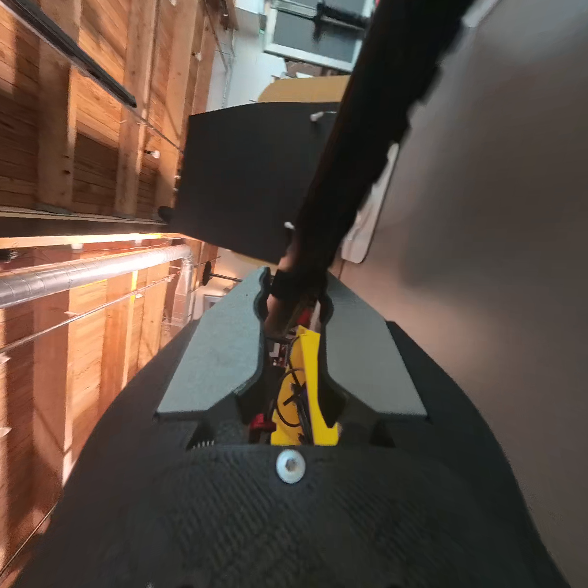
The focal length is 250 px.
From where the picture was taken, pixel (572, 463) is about 0.127 m away.
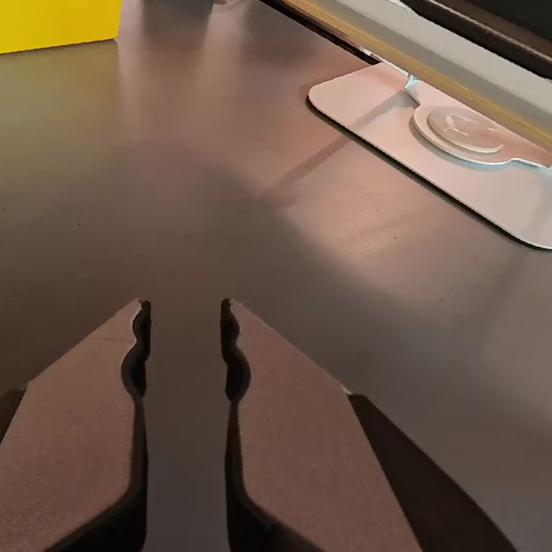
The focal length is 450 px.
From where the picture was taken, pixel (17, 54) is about 0.343 m away.
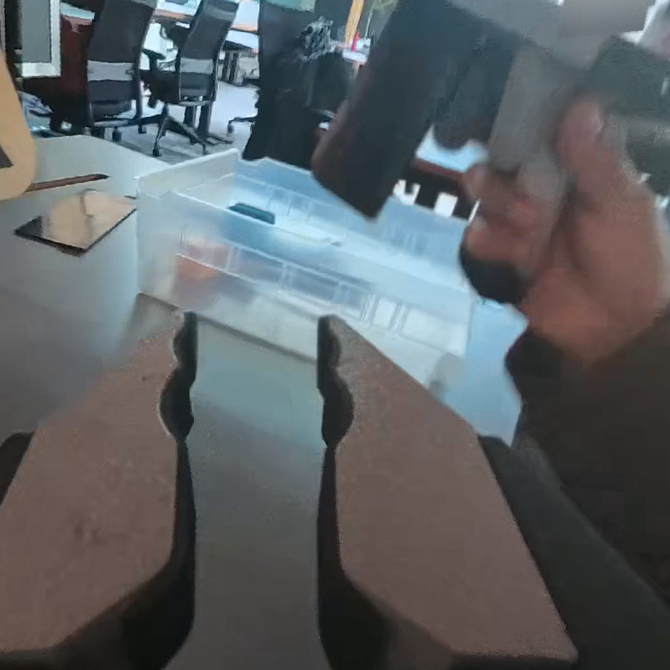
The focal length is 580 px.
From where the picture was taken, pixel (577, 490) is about 0.355 m away.
